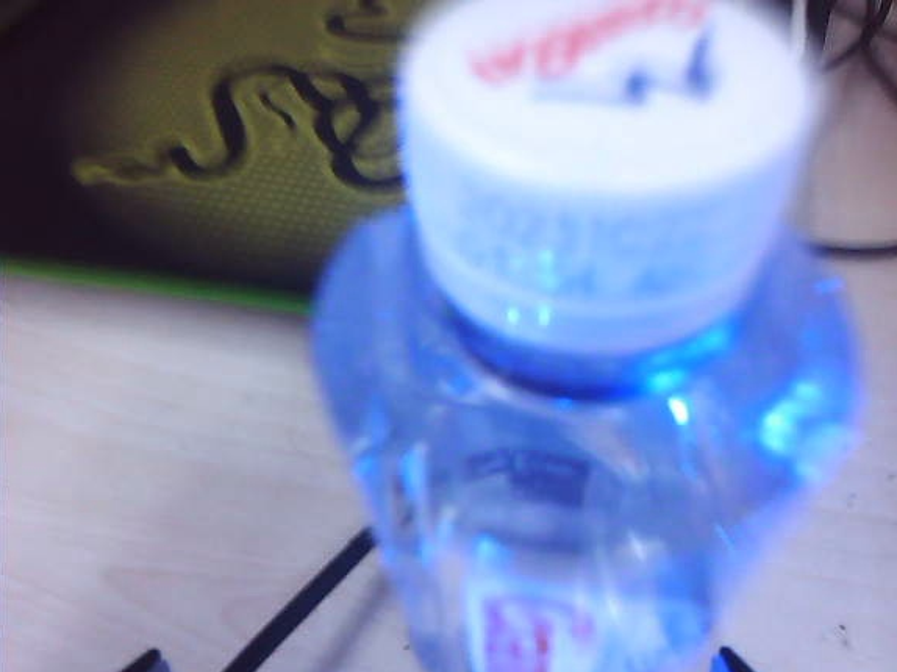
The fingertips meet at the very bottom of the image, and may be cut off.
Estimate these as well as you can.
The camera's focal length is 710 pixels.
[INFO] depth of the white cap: 46 mm
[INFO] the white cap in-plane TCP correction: 15 mm to the right; 70 mm up
